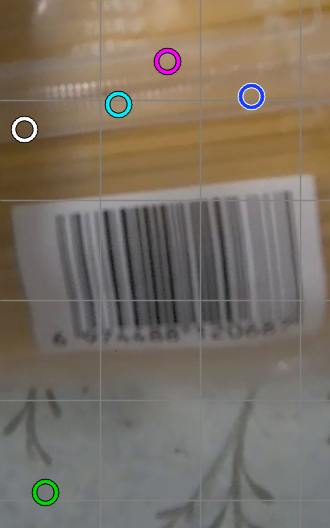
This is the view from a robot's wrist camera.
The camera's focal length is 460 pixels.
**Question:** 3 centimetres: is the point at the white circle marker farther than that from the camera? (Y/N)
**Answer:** Y

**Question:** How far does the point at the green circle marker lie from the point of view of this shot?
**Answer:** approximately 10.1 centimetres

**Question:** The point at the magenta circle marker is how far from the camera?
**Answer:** approximately 5.7 centimetres

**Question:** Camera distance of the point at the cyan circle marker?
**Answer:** approximately 5.8 centimetres

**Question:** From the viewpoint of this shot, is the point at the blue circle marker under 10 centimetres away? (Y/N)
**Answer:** Y

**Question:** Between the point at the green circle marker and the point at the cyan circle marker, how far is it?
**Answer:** approximately 8.0 centimetres

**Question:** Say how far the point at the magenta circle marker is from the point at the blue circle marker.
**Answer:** approximately 1.1 centimetres

